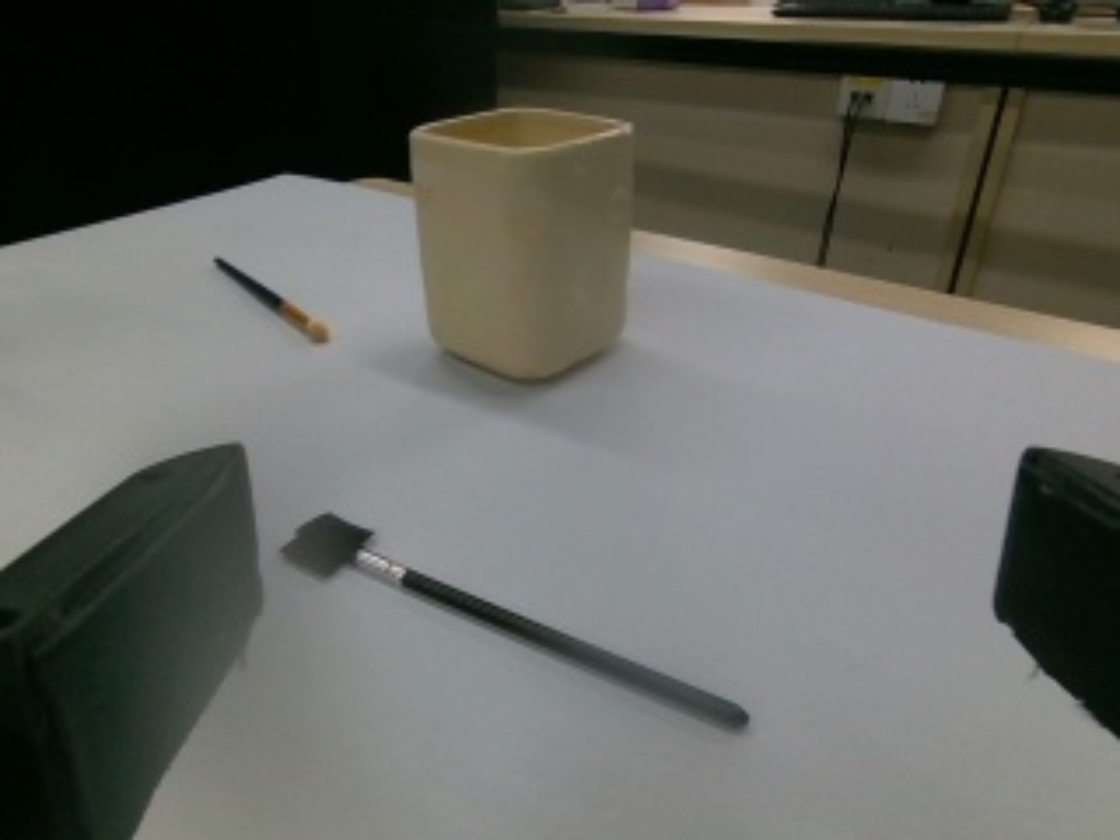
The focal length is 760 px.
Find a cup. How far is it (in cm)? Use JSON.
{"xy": [523, 169], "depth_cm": 30.7}
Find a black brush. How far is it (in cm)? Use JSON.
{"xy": [327, 547], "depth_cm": 26.5}
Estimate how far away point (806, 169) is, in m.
1.483
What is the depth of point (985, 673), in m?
0.219
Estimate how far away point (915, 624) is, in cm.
23.5
